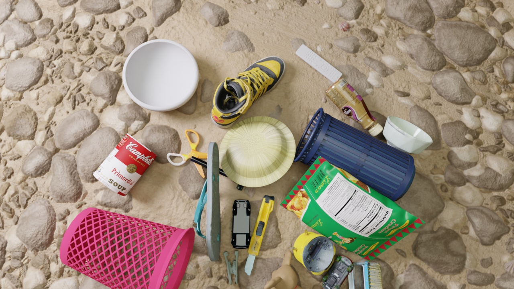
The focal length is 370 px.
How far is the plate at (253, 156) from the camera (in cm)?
85.7
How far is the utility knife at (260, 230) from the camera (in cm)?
86.9
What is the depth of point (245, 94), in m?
0.831
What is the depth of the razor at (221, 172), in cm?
87.7
